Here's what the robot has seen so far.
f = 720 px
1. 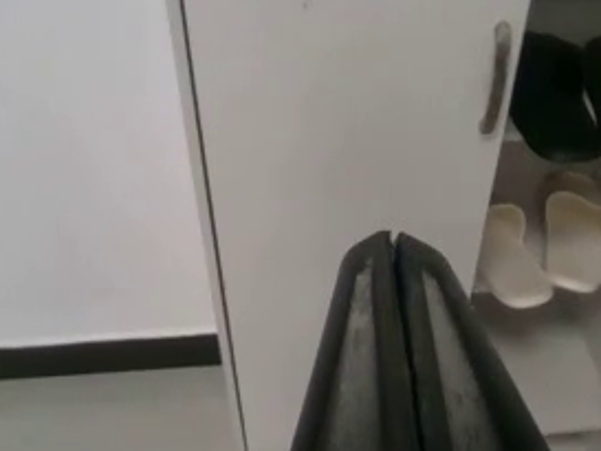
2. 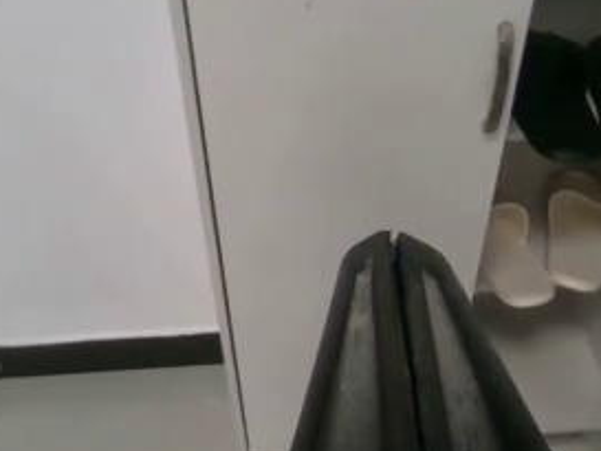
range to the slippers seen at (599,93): 80 cm.
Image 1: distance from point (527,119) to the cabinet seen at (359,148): 22 cm.
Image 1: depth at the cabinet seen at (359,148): 65 cm.
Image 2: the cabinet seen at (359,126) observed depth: 64 cm.
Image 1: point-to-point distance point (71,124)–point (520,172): 63 cm.
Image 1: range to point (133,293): 119 cm.
